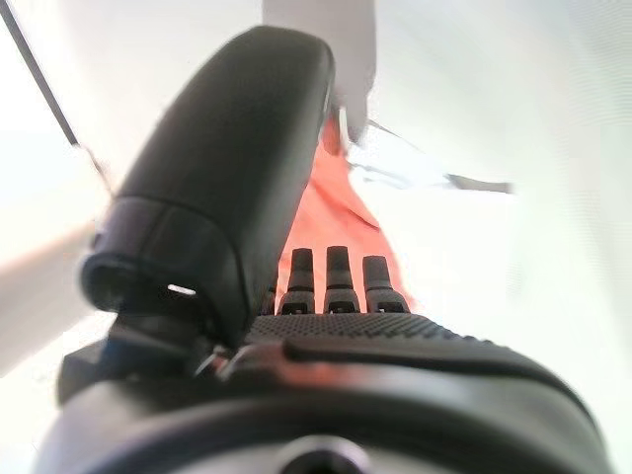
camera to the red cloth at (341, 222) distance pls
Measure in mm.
315
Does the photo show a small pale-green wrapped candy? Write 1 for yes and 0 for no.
0
